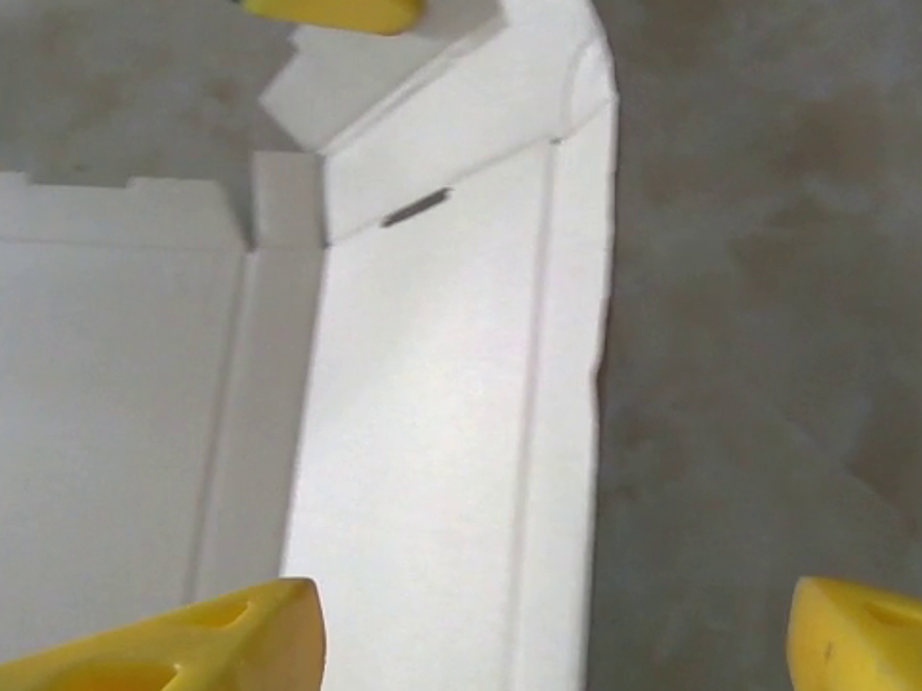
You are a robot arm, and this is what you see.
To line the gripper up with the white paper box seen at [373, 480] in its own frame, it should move 50 mm to the left and 53 mm down.
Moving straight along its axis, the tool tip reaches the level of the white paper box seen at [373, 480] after 100 mm.
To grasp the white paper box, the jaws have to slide left.
